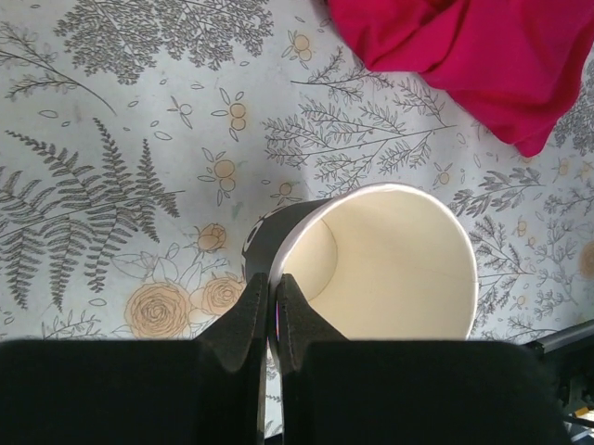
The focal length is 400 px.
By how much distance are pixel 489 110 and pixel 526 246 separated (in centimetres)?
13.6

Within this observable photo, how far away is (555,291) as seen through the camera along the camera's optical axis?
1.265 feet

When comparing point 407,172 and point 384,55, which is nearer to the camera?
point 384,55

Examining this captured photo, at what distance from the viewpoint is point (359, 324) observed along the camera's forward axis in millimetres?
199

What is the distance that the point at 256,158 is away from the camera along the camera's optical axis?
255mm

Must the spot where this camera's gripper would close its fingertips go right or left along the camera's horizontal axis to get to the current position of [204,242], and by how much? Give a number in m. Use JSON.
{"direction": "left", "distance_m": 0.050}

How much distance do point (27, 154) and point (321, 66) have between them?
0.599ft

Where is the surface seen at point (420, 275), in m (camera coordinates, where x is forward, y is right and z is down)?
(0.181, 0.055, 0.024)

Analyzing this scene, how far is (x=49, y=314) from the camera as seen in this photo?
222 mm

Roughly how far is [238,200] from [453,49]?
171mm

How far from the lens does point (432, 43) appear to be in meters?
0.261

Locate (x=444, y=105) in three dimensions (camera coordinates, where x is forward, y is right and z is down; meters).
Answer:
(0.305, 0.111, -0.089)

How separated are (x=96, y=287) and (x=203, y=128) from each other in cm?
11.4

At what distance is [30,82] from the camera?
0.666 feet

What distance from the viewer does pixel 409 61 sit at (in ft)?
0.867

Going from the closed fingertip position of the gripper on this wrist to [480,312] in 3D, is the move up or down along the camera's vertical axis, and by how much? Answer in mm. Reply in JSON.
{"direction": "down", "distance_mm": 59}

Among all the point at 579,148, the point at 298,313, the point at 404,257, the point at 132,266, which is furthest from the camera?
the point at 579,148

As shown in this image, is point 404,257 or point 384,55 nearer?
point 404,257

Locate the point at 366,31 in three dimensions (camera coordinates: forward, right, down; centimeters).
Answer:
(25.5, 4.4, -12.2)

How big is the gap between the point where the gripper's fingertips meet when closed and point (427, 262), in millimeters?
71

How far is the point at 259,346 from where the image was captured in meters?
0.079

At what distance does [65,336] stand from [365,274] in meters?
0.177

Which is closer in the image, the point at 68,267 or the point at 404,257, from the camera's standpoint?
the point at 404,257

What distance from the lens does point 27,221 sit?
0.211 m

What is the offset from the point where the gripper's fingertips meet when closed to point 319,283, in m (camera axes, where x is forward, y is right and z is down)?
(0.081, 0.021, 0.015)

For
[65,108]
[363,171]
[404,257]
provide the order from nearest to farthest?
[404,257] → [65,108] → [363,171]

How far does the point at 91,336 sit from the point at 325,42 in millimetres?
236
